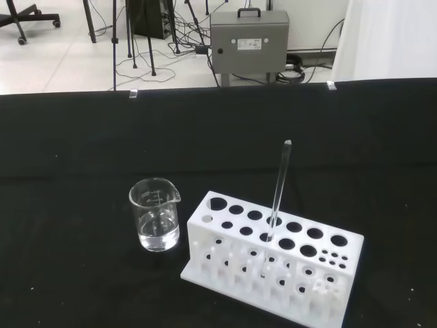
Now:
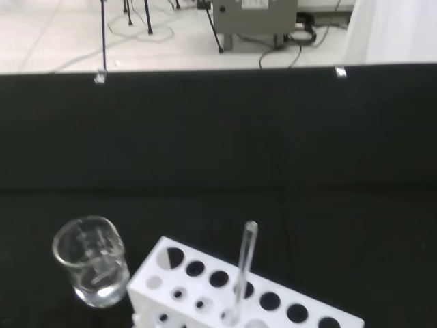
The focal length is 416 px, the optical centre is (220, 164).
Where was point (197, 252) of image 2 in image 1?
[236, 199]
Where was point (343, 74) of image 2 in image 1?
[334, 87]
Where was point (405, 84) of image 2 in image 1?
[386, 95]
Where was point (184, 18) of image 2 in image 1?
[184, 61]
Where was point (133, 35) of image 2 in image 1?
[138, 76]
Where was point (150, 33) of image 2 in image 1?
[153, 75]
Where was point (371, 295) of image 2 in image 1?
[368, 238]
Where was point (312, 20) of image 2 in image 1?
[300, 61]
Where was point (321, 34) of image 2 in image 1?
[308, 73]
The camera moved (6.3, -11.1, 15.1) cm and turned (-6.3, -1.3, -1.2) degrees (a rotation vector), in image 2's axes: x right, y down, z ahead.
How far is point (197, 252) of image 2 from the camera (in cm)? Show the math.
In image 1: (236, 199)
Lens distortion: small
With the camera's turn undone = (236, 199) rotated by (6.3, 1.3, 1.2) degrees = (245, 154)
Disparity in y = 154 - 252 = -98 px
Pixels from centre = 154 - 164 = -10 px
Depth = (focal length · move down - pixels from centre · move ahead) / disparity = (416 · (-11.1) - (-10) · 15.1) / (-98) = (-4617.6 - (-151)) / (-98) = -4466.6 / (-98) = 45.6 cm
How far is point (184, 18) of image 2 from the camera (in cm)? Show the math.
In image 1: (184, 61)
Lens distortion: small
With the camera's turn undone = (184, 61) rotated by (6.3, 1.3, 1.2) degrees = (195, 10)
Disparity in x = 195 - 184 = 11 px
Pixels from centre = 195 - 220 = -25 px
Depth = (focal length · move right - pixels from centre · move ahead) / disparity = (416 · 6.3 - (-25) · 15.1) / 11 = (2620.8 - (-377.5)) / 11 = 2998.3 / 11 = 272.6 cm
